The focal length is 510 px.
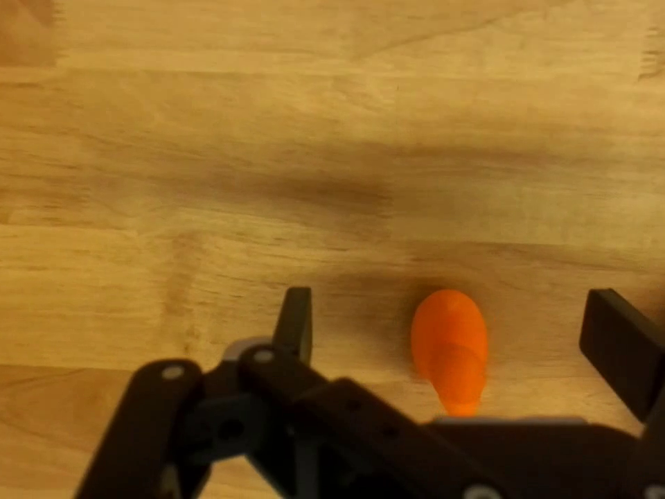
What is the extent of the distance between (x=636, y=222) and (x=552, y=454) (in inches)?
7.55

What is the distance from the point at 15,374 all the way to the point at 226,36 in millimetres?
210

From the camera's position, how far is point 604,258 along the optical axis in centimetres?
24.2

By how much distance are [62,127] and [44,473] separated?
0.19 meters

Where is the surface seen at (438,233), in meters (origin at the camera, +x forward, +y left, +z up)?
(0.246, -0.052, 0.008)

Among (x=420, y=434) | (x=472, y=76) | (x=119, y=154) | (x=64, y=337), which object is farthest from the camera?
(x=64, y=337)

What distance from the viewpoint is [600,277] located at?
0.801ft

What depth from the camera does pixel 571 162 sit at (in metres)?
0.23

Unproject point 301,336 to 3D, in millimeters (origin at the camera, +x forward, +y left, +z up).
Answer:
(127, 8, -22)

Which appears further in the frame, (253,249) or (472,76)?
(253,249)

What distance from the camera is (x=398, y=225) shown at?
0.810ft

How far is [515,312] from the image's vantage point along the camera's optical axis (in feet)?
0.82

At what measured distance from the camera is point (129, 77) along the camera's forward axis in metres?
0.24

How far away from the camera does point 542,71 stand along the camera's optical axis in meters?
0.23

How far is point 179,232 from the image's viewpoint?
25.6 centimetres

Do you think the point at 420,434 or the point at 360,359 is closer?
the point at 420,434

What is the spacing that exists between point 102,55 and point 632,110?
0.804 feet

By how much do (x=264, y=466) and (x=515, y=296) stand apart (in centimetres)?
17.5

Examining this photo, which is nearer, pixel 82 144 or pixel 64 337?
pixel 82 144

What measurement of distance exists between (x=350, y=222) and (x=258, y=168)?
51mm

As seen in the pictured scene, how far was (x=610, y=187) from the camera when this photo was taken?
235 millimetres

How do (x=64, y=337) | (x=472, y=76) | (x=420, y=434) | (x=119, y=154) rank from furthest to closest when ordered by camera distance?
(x=64, y=337), (x=119, y=154), (x=472, y=76), (x=420, y=434)

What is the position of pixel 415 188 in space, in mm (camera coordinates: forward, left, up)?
(243, -40, 29)
